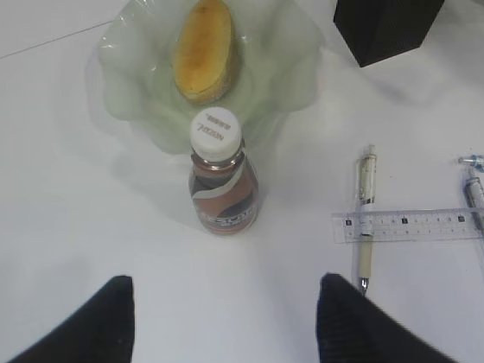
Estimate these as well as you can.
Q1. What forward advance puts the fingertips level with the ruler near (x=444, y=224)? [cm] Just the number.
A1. 25.7

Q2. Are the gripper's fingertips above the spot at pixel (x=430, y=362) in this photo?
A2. yes

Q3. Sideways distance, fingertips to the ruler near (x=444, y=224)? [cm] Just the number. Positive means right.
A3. 20.4

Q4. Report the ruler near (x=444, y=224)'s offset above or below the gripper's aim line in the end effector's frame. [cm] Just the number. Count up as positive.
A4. -9.5

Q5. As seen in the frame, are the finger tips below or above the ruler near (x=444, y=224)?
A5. below

